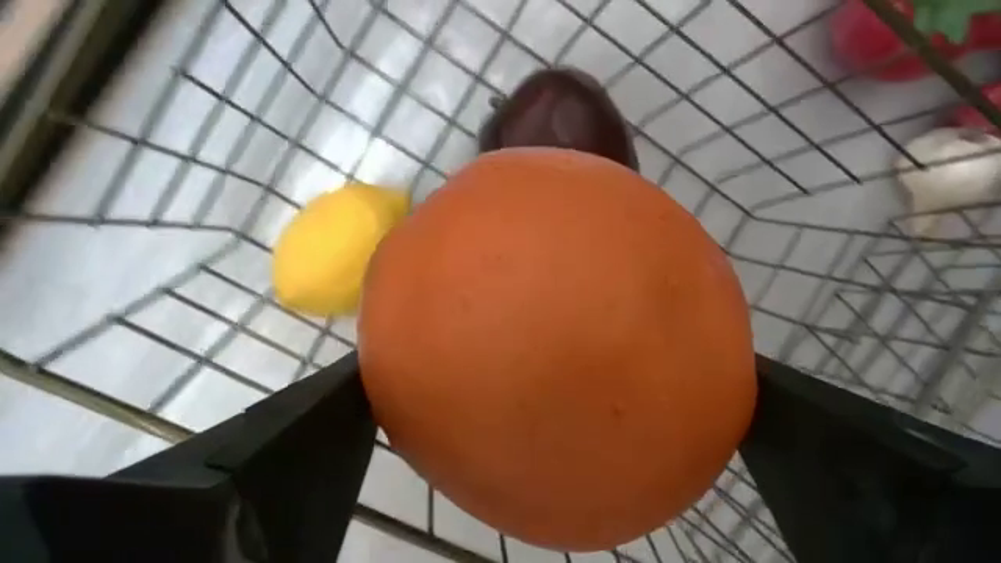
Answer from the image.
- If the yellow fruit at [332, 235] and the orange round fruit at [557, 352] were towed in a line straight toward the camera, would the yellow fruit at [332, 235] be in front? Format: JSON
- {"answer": "no"}
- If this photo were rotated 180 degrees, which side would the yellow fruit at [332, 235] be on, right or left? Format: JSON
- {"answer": "right"}
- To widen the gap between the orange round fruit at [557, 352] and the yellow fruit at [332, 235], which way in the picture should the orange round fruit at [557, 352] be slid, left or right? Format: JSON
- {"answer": "right"}
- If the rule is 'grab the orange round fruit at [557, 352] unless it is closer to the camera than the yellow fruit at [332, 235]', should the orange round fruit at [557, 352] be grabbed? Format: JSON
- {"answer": "no"}
